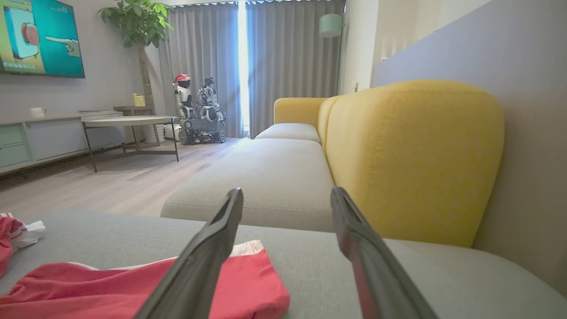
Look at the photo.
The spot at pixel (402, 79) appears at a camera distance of 109.1 cm.
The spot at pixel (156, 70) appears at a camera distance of 348.1 cm.
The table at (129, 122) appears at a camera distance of 190.5 cm.
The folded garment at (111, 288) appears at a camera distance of 23.9 cm.
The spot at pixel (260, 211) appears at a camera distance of 62.1 cm.
